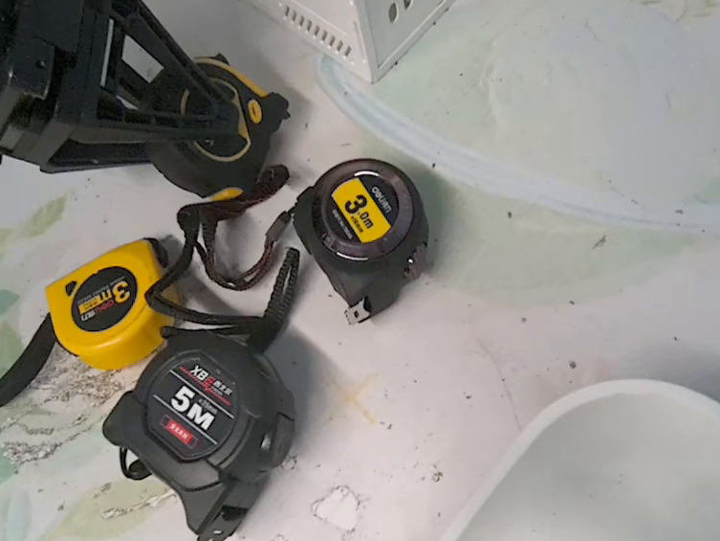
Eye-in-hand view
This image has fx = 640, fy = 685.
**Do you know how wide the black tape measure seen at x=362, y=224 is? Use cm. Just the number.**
5.6

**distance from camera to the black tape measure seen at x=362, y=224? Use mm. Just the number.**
301

